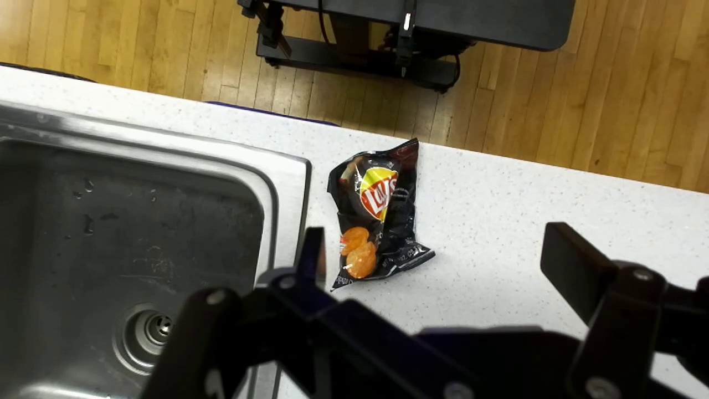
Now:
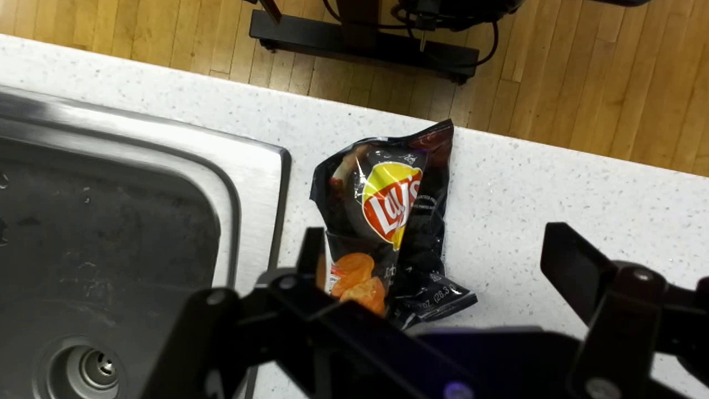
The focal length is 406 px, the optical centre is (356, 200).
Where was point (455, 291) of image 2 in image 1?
[421, 250]
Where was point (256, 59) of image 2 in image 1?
[261, 74]
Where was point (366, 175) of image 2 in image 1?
[362, 176]
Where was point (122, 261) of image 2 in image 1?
[180, 244]
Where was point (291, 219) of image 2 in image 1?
[312, 207]
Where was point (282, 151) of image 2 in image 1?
[306, 161]
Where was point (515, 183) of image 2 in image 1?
[461, 178]
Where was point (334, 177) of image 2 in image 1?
[342, 178]
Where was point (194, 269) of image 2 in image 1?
[235, 249]
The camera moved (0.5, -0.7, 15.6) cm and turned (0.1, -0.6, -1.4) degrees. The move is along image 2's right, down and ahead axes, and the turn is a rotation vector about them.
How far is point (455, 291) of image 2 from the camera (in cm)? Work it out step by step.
Same point in image 1: (421, 250)
Lens distortion: small
Corrected for the turn = (421, 250) rotated by (-0.1, 0.6, 1.4) degrees = (424, 252)
Shift in y = 252 - 291 = -39 px
Pixels from centre = 252 - 200 = 52 px
Depth = (focal length · move down - pixels from centre · move ahead) / shift = (406 · (-0.7) - 52 · 15.6) / (-39) = (-284.2 - 811.2) / (-39) = -1095.4 / (-39) = 28.1 cm
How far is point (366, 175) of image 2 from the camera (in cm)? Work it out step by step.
Same point in image 1: (362, 176)
Lens distortion: small
Corrected for the turn = (362, 176) rotated by (-0.1, 0.6, 1.4) degrees = (367, 177)
Shift in y = 177 - 175 = 2 px, too small to triangulate
Estimated depth ≈ 27.2 cm
